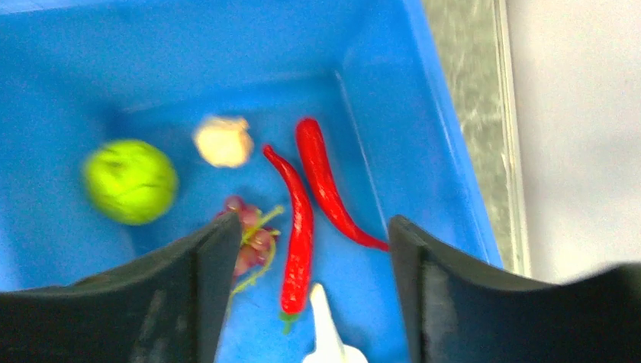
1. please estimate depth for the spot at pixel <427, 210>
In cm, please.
28.1cm
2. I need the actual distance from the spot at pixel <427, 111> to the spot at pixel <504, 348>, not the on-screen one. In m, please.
0.219m
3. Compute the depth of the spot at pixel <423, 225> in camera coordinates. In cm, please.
29.2cm
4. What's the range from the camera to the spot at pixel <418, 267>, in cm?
10.2cm
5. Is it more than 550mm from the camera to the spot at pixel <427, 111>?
No
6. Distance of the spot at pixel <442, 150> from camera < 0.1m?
No
